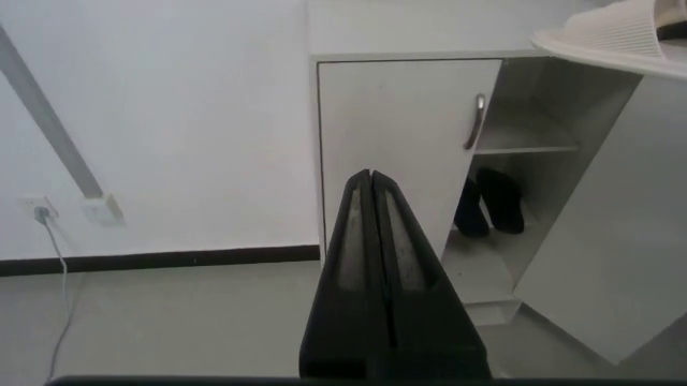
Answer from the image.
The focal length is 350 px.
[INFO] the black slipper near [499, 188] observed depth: 32.2 in
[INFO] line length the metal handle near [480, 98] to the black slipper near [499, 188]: 16.2 in
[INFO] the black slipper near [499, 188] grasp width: 3.4 in
